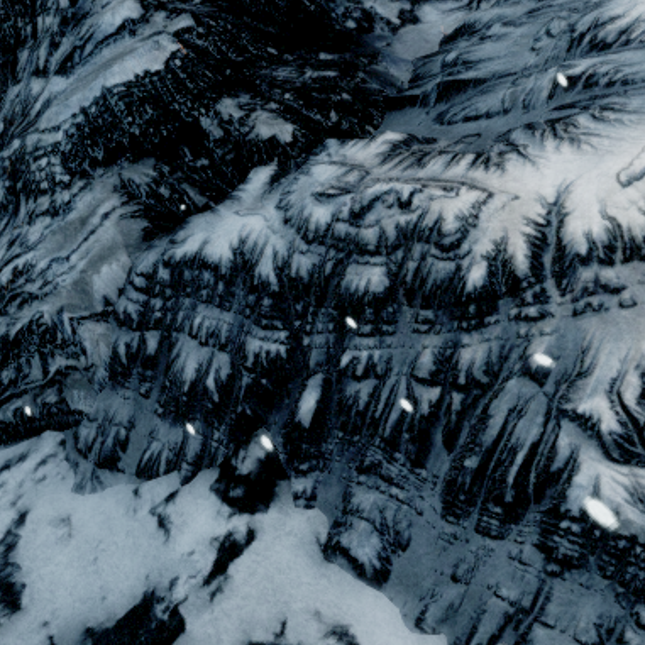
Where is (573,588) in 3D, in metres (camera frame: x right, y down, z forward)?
(1.28, 1.40, 2.90)

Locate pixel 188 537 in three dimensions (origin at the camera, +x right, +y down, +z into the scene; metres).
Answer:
(-0.96, 1.54, 3.65)

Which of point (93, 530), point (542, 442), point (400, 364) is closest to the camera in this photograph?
point (542, 442)

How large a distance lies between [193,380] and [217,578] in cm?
139

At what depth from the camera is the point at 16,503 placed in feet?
14.1

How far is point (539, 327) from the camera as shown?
10.5ft

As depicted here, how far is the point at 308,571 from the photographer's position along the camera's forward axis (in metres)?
3.46

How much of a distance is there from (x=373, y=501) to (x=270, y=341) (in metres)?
1.25

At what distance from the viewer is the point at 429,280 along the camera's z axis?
3342 mm

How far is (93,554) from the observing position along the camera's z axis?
389 centimetres

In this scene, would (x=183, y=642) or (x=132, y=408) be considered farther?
(x=132, y=408)

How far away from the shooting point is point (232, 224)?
3.95 m

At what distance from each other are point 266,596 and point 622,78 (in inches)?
157

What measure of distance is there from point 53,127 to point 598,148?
4.23 meters

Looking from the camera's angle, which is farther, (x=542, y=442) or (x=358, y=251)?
(x=358, y=251)

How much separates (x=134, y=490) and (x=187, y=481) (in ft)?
1.82

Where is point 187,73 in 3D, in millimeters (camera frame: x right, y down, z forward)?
(-1214, -2151, 4811)

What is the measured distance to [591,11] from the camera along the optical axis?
14.2 feet

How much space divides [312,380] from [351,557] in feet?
3.82

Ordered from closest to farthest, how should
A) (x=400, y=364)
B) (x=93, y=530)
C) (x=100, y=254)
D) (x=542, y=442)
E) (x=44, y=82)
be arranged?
1. (x=542, y=442)
2. (x=400, y=364)
3. (x=93, y=530)
4. (x=100, y=254)
5. (x=44, y=82)

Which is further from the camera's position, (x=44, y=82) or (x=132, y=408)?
(x=44, y=82)

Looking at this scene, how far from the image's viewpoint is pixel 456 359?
3.31m

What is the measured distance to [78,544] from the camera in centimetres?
399
